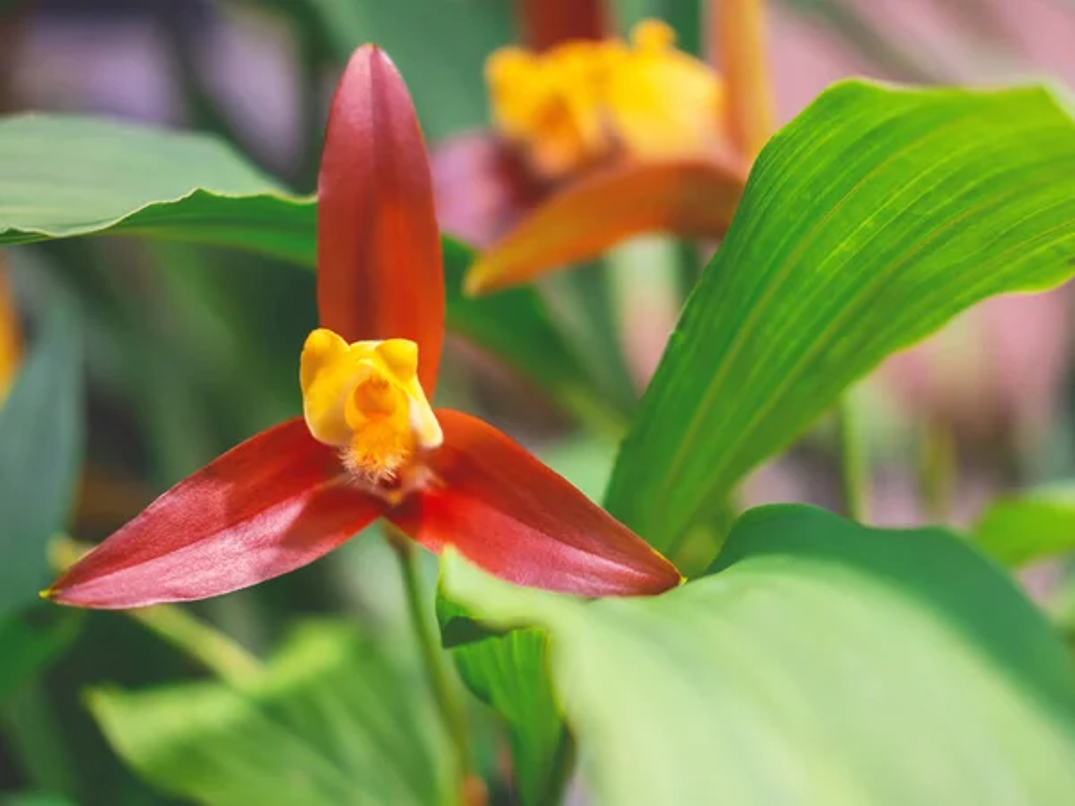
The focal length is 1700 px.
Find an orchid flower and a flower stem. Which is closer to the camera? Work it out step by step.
Orchid flower: pixel (368, 416), depth ≈ 23.0 cm
Flower stem: pixel (432, 654), depth ≈ 26.0 cm
Comparison: 23.0 < 26.0
Answer: orchid flower
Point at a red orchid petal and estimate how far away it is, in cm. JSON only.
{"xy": [378, 217], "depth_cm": 23.6}
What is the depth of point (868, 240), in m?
0.227
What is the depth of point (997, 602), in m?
0.202
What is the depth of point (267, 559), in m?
0.225
